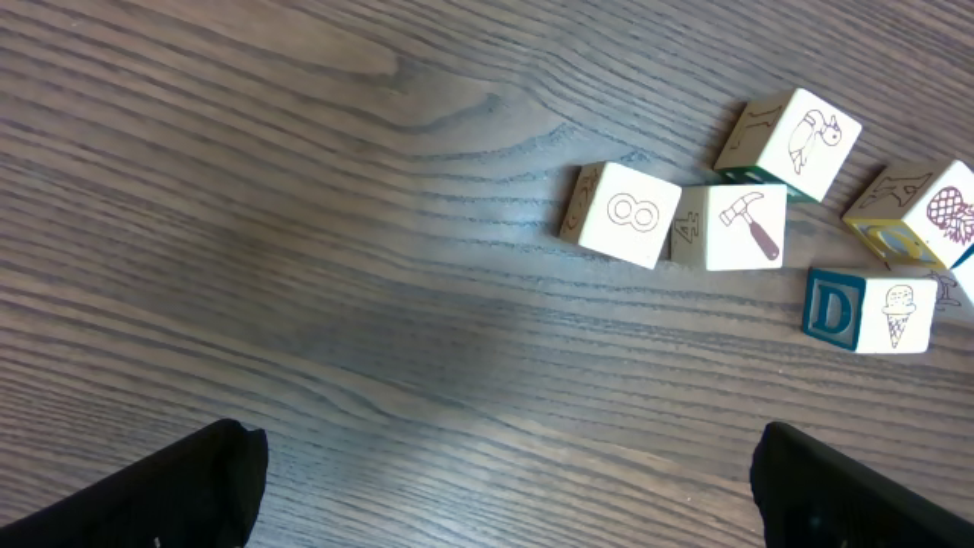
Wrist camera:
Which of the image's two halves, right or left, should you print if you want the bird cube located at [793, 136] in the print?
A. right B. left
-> A
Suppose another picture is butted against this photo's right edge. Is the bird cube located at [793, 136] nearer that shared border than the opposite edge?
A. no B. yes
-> B
